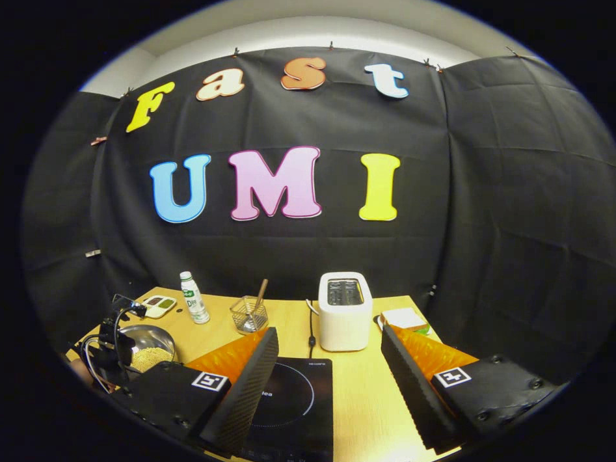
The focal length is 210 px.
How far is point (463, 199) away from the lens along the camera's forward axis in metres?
0.736

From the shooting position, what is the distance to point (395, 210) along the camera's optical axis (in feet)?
2.722

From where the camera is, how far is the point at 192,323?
57.9 centimetres

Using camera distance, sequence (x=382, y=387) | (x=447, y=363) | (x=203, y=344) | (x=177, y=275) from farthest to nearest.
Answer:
(x=177, y=275) > (x=203, y=344) > (x=382, y=387) > (x=447, y=363)

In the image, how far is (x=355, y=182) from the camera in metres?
0.806

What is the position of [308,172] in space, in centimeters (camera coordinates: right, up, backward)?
(-0.1, 26.1, -79.4)

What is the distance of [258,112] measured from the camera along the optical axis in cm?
73.2

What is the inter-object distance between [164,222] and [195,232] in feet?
0.625

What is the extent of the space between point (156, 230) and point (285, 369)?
90.5 cm

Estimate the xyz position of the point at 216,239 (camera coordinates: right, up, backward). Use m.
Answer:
(-0.402, -0.037, -0.848)

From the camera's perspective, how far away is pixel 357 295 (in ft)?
1.604

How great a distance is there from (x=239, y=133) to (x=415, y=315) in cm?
97.9

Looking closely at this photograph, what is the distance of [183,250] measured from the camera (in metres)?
0.854

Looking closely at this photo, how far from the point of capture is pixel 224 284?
899mm

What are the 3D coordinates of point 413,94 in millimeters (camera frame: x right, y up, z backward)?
(497, 789, -720)

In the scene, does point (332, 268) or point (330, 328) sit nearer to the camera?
point (330, 328)

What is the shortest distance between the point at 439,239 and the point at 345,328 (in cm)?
72.4

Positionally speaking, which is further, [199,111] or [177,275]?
[177,275]

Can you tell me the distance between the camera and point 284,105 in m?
0.731

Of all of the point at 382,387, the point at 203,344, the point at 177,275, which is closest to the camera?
the point at 382,387

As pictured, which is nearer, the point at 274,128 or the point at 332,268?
the point at 274,128

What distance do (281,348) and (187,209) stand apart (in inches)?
28.70

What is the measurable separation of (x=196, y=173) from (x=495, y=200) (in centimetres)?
125.5
